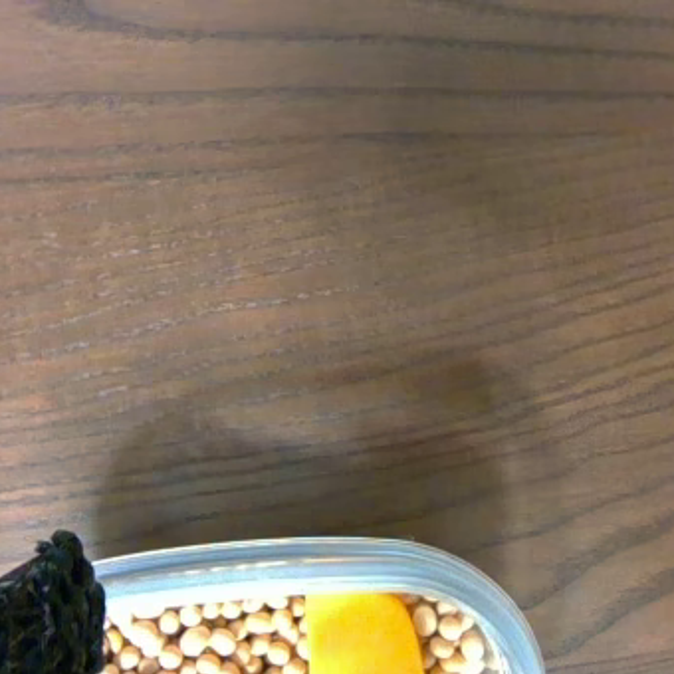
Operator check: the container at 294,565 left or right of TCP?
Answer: Left
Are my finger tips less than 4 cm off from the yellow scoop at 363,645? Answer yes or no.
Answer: No
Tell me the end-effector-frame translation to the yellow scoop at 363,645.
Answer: 1.0 cm left, 7.0 cm down, 5.1 cm forward
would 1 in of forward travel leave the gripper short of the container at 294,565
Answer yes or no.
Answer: Yes
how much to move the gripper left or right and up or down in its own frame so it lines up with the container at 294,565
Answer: 2.7 cm left, 4.5 cm down
